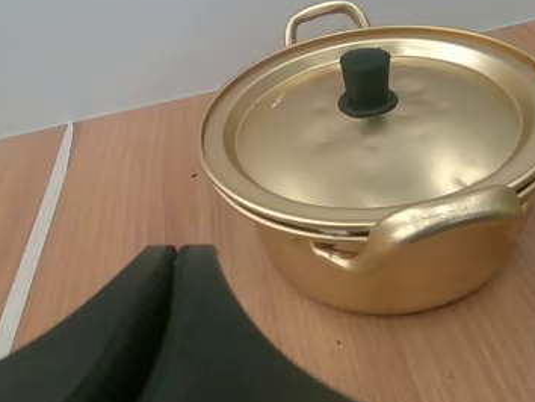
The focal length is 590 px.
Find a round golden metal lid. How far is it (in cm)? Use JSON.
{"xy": [481, 115], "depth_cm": 26.2}
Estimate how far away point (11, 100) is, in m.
0.494
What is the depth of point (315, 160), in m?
0.259
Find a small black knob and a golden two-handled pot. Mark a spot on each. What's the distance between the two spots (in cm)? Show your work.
Small black knob: pixel (366, 97), depth ≈ 26.9 cm
Golden two-handled pot: pixel (386, 153), depth ≈ 24.9 cm
Difference in the image plane ≈ 2.6 cm
Depth difference = 26.9 - 24.9 = 2.0 cm
Straight-line distance = √(difference in the image plane² + depth difference²) = √(2.6² + 2.0²) = 3.3 cm
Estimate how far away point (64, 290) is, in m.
0.331
